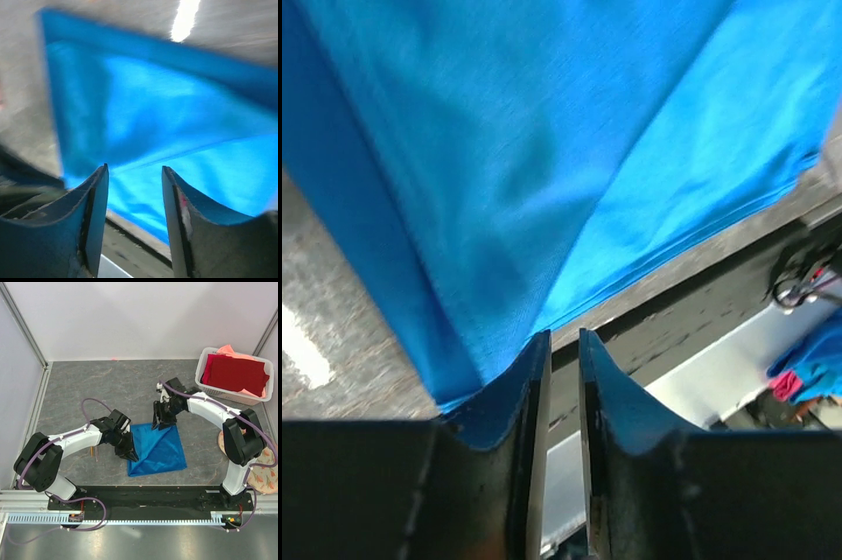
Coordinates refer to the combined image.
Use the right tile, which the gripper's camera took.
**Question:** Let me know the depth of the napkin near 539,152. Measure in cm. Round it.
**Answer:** 14

